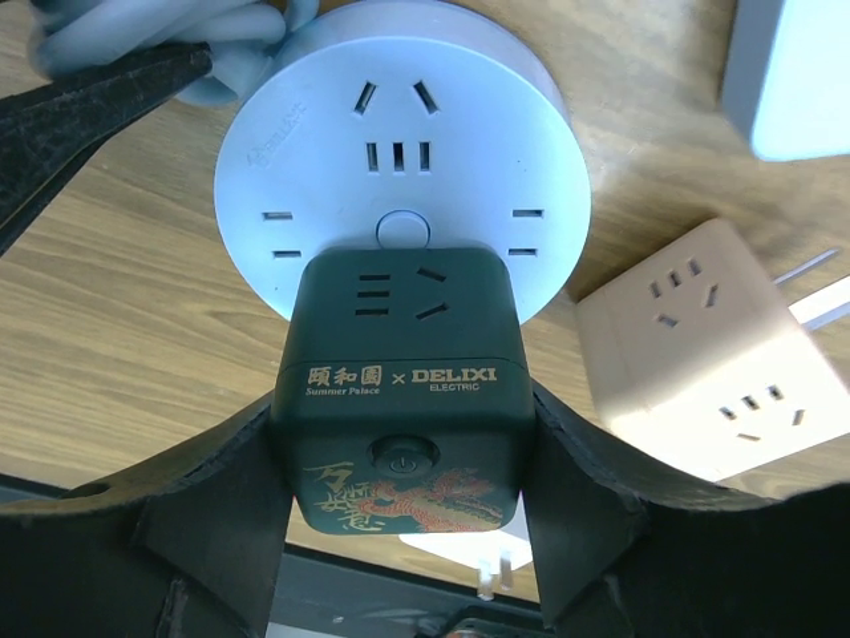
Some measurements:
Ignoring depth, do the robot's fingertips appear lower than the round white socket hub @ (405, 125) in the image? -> Yes.
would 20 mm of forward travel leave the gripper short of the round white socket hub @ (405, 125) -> Yes.
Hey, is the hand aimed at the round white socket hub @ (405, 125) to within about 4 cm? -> No.
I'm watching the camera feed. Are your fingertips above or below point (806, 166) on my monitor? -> Below.
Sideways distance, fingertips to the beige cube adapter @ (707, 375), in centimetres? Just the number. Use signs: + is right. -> 7.9
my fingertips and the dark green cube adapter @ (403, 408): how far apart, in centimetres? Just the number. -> 4.2
